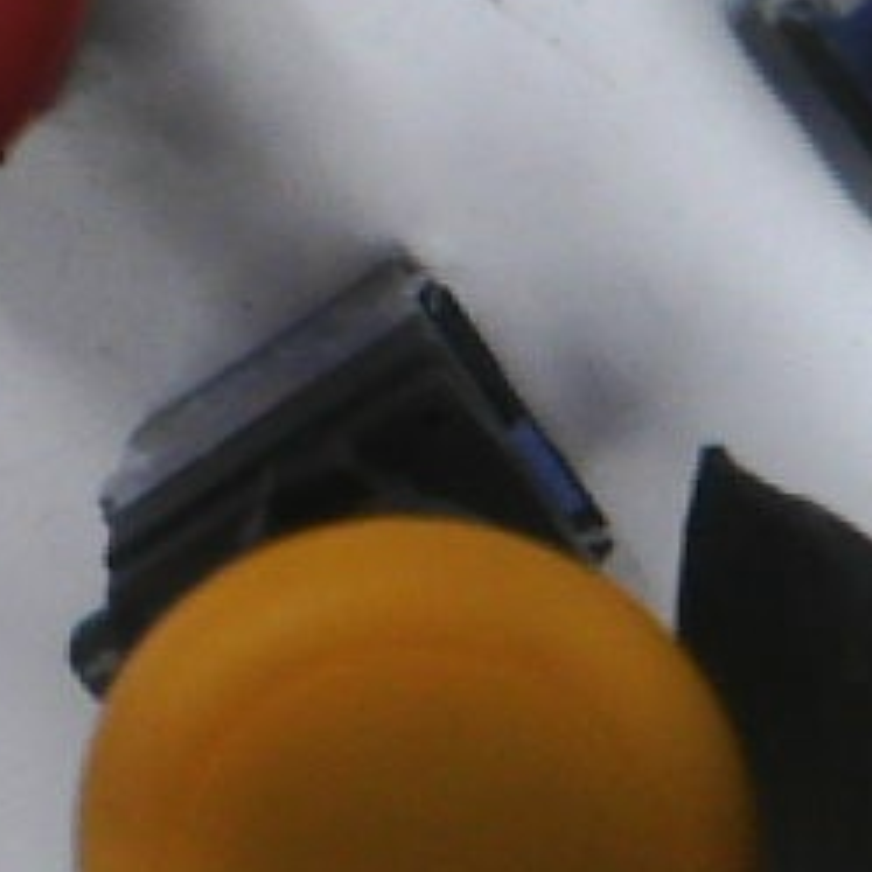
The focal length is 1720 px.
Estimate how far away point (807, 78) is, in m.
0.162
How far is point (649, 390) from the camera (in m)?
0.170
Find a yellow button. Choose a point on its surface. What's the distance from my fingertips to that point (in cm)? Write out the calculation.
Where the fingertips would meet: at (221, 710), depth ~ 11.6 cm
Yellow button: at (414, 842), depth ~ 9.5 cm
Forward = object depth - fingertip depth = 9.5 - 11.6 = -2.1 cm
Right of the fingertips ~ 1.1 cm
Down from the fingertips ~ 0.1 cm
Total distance = sqrt(forward**2 + right**2 + down**2) = sqrt((-2.1)**2 + 1.1**2 + 0.1**2) = 2.4 cm
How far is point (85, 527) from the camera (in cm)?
17.3
